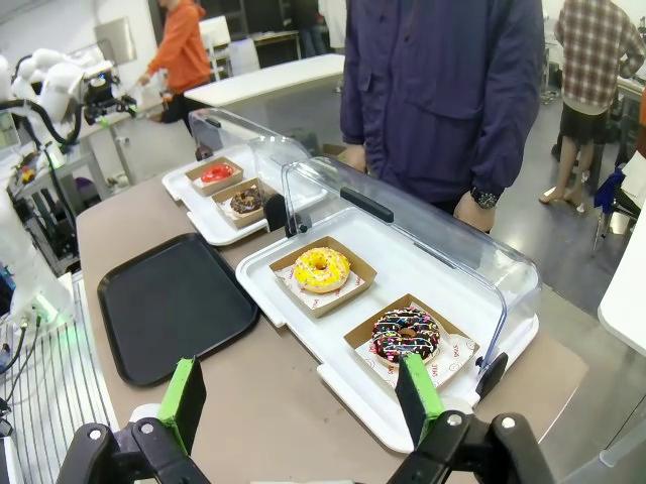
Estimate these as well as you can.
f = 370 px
Prompt: How far away from the viewer does the surface at 277,395 sit?
Response: Around 46.6 centimetres.

Prompt: Work out how much farther the surface at 137,70 lies from the camera than the surface at 391,65 does.
Response: Just about 334.8 centimetres.

Prompt: Depth of the surface at 252,371 from the viewer?
Response: That's 50.1 centimetres.

Prompt: Find the depth of the surface at 77,321.
Response: I'd estimate 77.4 centimetres.

Prompt: The surface at 278,303 nearer to the lens than the surface at 117,282? Return a boolean.
Response: True

